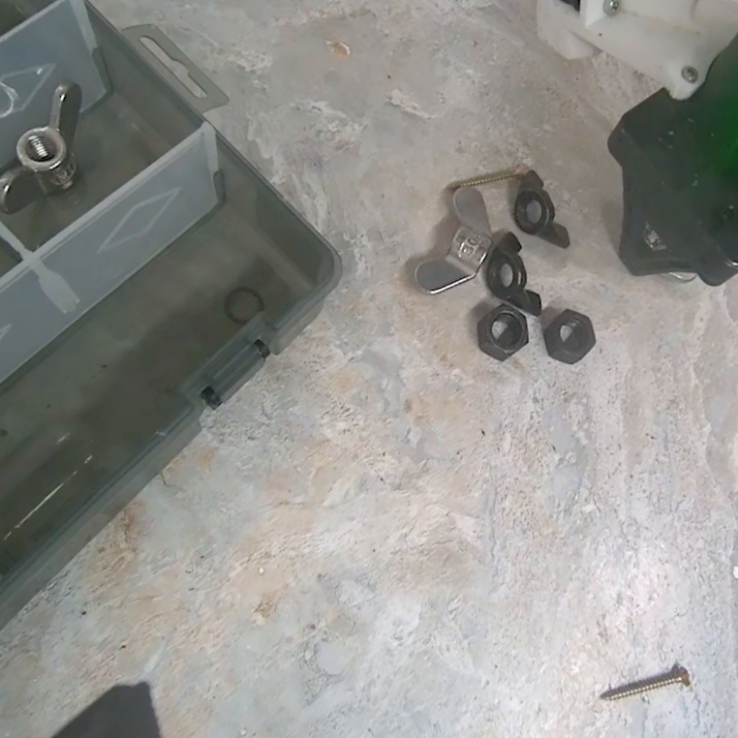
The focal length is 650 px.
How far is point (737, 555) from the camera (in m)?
0.309
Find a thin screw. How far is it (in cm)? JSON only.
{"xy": [675, 677], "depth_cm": 28.3}
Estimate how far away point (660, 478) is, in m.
0.309
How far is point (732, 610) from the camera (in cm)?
30.2
